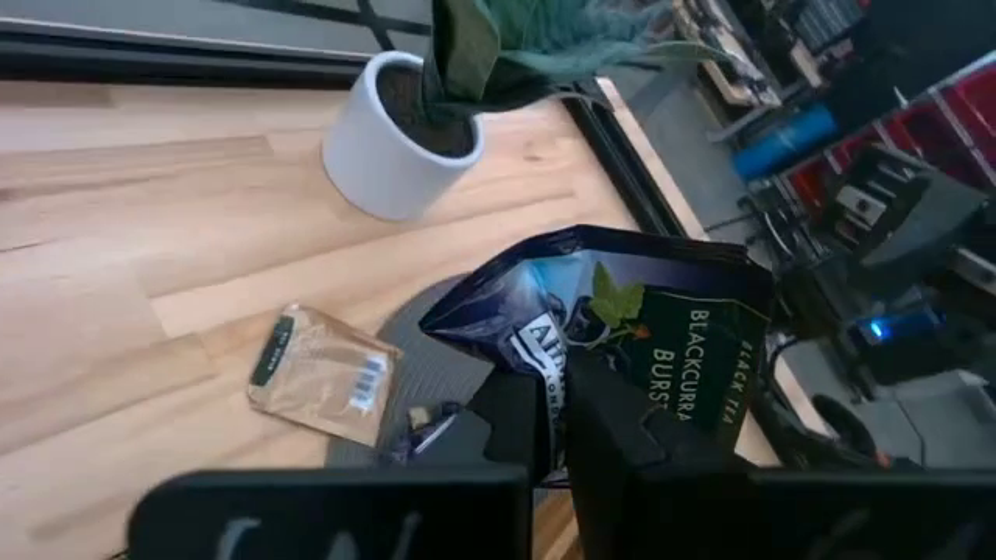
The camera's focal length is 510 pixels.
Query: Which way do you tap the potted plant, left or right in this view, to close the gap between it and the tan sachet located at (319, 383)?
Result: left
Query: To have a horizontal scan of the image reach the potted plant only after the tan sachet located at (319, 383), should it begin at the left or right edge?
Result: left
Query: With image rows numbered from the top starting at zero, is the row number of the tan sachet located at (319, 383) smaller than that of the potted plant?
Result: no
